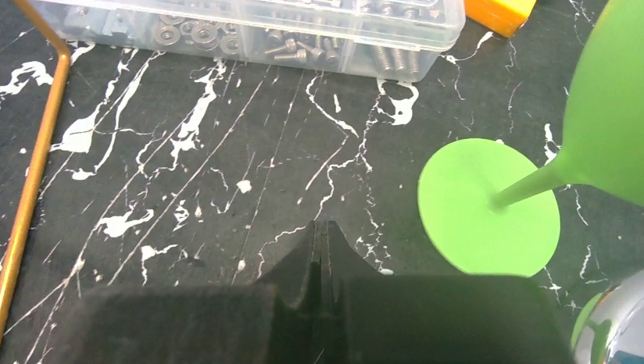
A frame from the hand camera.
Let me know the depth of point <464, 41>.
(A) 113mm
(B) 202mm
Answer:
B
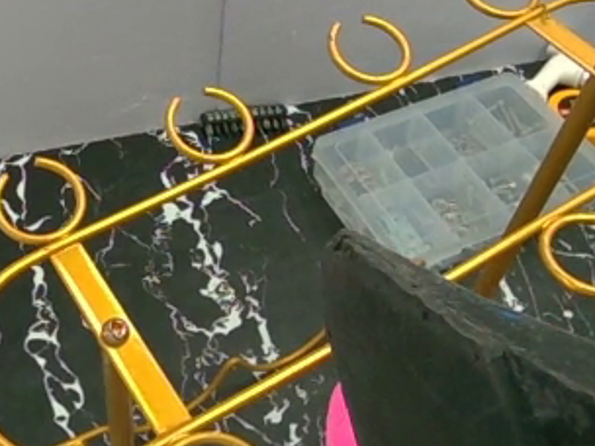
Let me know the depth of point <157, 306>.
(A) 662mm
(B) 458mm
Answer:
A
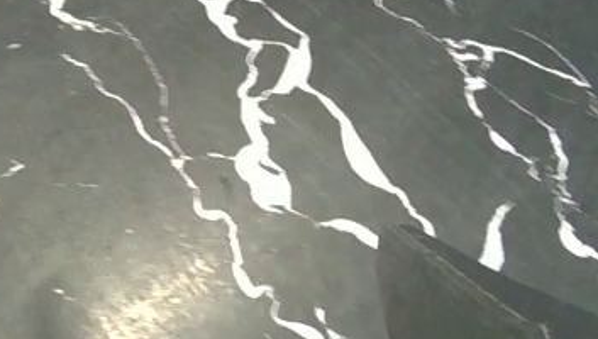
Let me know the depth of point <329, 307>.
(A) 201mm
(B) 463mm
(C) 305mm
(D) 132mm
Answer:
A
